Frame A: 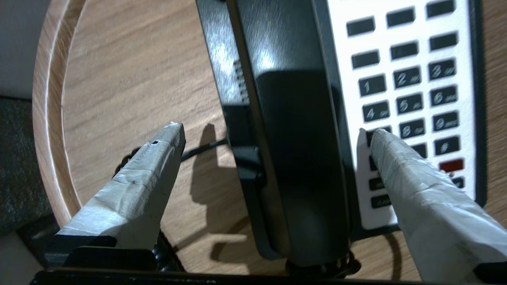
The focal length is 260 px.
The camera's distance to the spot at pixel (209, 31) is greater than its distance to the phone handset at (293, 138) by 0.02 meters.
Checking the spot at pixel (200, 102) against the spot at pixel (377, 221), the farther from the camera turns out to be the spot at pixel (200, 102).
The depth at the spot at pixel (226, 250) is 0.21 meters.
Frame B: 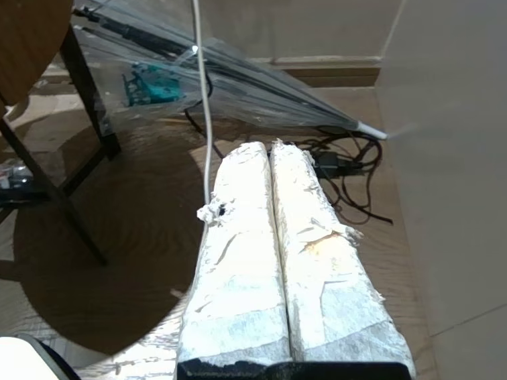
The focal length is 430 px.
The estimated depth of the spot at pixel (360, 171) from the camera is 0.82 meters.
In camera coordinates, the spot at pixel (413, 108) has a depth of 0.72 meters.
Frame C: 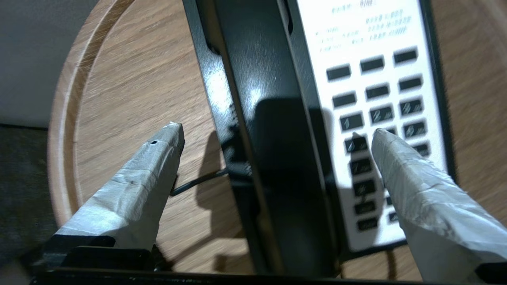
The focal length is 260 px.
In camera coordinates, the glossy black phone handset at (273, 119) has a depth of 0.13 meters.
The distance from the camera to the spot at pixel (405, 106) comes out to 0.15 meters.
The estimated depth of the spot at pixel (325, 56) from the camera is 0.15 meters.
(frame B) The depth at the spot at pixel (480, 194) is 0.53 meters.
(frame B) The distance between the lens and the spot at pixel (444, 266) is 0.63 meters.
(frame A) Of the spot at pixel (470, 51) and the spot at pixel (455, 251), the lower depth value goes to the spot at pixel (455, 251).
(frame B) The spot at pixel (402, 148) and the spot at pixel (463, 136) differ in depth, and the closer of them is the spot at pixel (463, 136).
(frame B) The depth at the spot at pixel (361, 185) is 0.81 meters.
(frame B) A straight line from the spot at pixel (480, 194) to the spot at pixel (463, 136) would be 0.08 meters long.
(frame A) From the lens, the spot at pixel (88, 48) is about 0.19 meters away.
